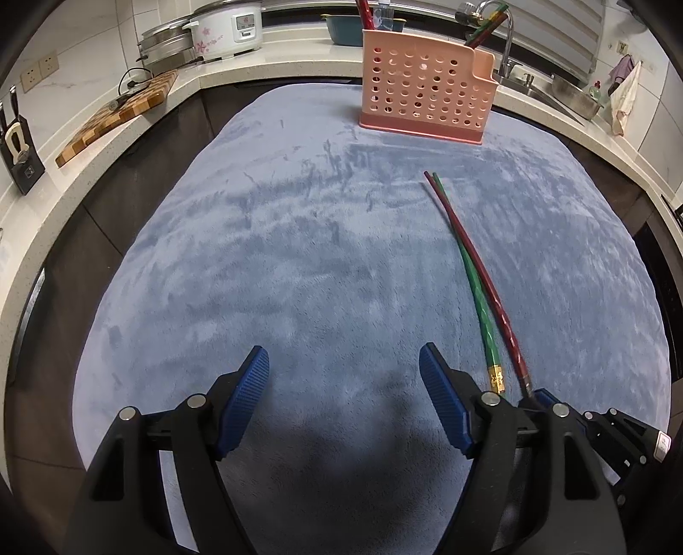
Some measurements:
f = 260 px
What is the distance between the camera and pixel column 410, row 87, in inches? roughly 10.3 inches
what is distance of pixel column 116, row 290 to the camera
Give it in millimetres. roughly 172 millimetres
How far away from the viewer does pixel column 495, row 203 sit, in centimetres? roughly 23.5 centimetres
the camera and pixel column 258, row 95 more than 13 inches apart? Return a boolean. true
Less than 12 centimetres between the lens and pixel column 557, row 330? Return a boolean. false
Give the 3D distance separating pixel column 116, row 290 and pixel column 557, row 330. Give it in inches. roughly 15.1 inches
